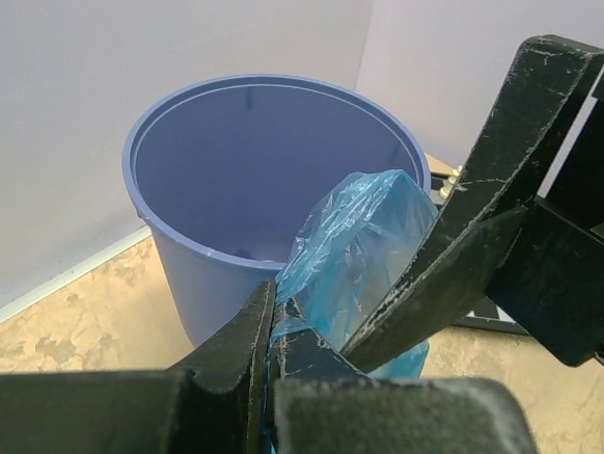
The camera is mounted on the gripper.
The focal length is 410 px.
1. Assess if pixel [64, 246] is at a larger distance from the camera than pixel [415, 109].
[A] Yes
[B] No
B
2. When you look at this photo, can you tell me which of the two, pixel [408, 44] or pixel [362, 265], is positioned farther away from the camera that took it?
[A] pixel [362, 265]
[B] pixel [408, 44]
B
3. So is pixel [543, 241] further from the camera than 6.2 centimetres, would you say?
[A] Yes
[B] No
A
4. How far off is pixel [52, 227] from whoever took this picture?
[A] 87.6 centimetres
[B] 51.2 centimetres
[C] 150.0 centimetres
B
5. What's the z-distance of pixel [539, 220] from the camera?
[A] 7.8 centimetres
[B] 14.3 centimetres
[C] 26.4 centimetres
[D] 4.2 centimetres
B
